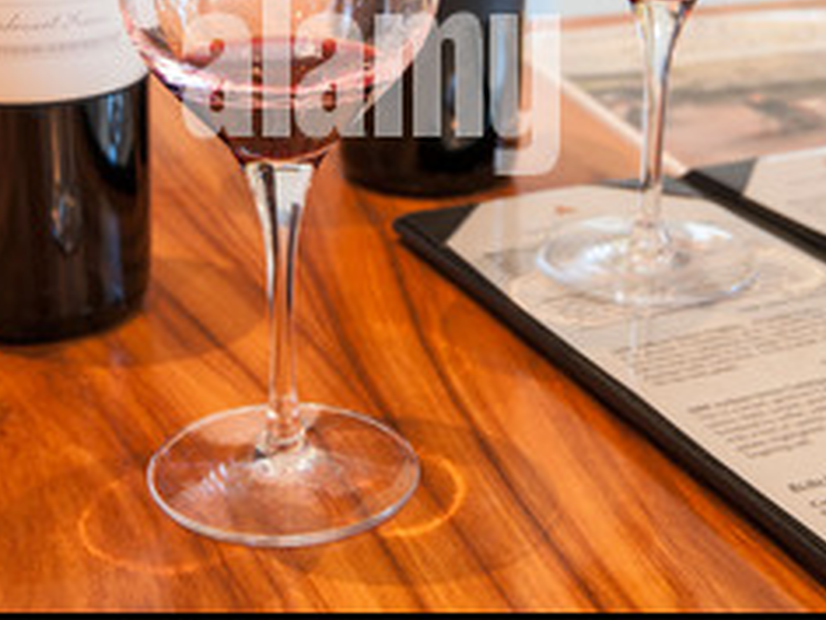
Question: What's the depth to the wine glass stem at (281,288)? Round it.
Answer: 66 centimetres.

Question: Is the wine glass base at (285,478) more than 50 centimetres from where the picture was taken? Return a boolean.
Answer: True

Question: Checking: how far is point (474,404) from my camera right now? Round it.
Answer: 71 centimetres.

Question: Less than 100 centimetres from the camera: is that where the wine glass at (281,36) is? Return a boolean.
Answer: True

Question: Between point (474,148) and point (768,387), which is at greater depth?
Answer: Point (474,148).

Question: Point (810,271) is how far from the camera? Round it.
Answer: 79 centimetres.

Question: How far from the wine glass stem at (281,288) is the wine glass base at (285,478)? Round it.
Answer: 5 centimetres.

